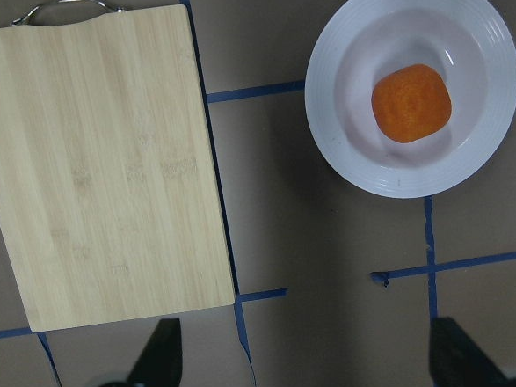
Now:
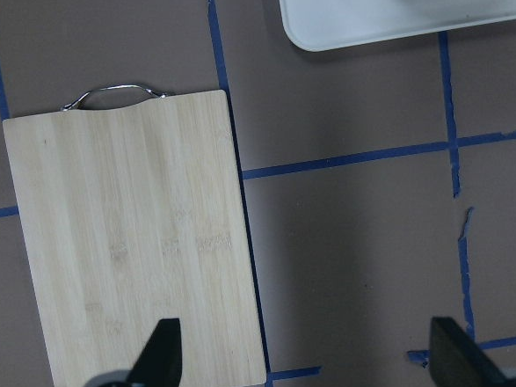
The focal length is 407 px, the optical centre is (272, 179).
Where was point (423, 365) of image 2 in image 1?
[384, 284]
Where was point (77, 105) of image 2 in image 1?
[27, 21]
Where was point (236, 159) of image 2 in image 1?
[200, 81]
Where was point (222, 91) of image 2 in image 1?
[183, 6]
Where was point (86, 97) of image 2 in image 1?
[36, 11]
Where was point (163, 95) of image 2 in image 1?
[119, 10]
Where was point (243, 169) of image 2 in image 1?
[208, 92]
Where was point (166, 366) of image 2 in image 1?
on the gripper
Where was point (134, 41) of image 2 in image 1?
out of view
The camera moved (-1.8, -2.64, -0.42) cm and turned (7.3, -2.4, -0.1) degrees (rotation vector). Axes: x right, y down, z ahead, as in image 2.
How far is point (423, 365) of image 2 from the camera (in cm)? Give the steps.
In image 1: (384, 284)
Lens distortion: small
With the camera's turn undone = (384, 284) rotated by (-7.3, 2.4, 0.1) degrees = (408, 344)
Disparity in y = 344 - 365 = -21 px
Pixels from centre = 344 - 179 = 165 px
Depth = (focal length * move down - pixels from centre * move ahead) / disparity = (407 * (-2.64) - 165 * (-0.42)) / (-21) = (-1074.48 - (-69.3)) / (-21) = -1005.18 / (-21) = 47.9 cm
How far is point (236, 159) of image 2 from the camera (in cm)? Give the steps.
In image 1: (200, 81)
Lens distortion: small
With the camera's turn undone = (200, 81) rotated by (-7.3, 2.4, 0.1) degrees = (219, 135)
Disparity in y = 135 - 159 = -24 px
Pixels from centre = 135 - 179 = -44 px
Depth = (focal length * move down - pixels from centre * move ahead) / disparity = (407 * (-2.64) - (-44) * (-0.42)) / (-24) = (-1074.48 - 18.48) / (-24) = -1092.96 / (-24) = 45.5 cm
